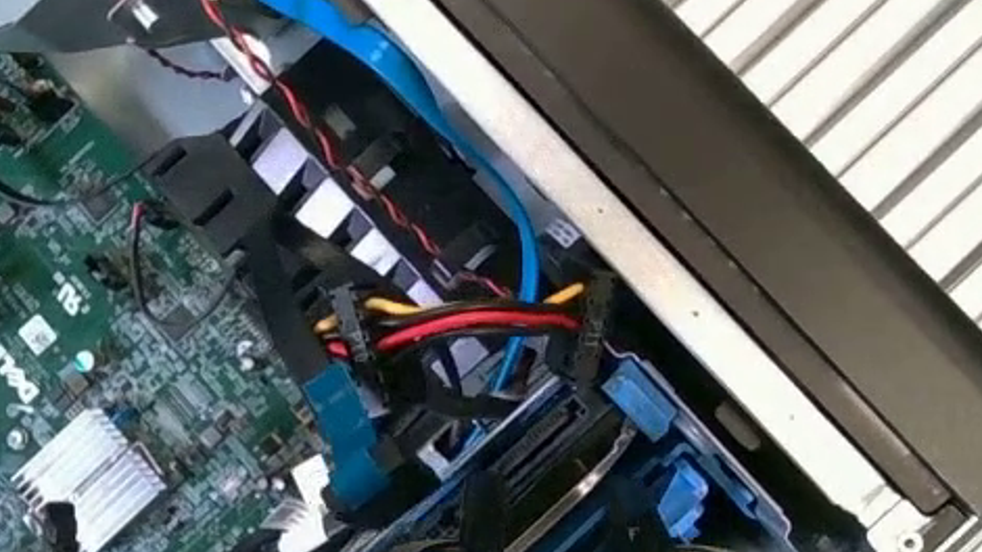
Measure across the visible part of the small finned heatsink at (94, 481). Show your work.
Real size ≈ 4.4 cm
Endpoints: (54, 439), (131, 521)
Size in the image = √((131 − 54)² + (521 − 439)²) = 112 px
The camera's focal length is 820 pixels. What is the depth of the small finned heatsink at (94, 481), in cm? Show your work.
Distance = focal length × real size / size in the image = 820 × 4.4 / 112 = 32.2 cm
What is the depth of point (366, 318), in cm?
14.7
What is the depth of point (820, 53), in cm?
34.4
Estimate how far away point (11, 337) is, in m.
0.33
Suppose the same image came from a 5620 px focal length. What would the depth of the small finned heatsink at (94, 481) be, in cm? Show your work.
Distance = focal length × real size / size in the image = 5620 × 4.4 / 112 = 220.8 cm
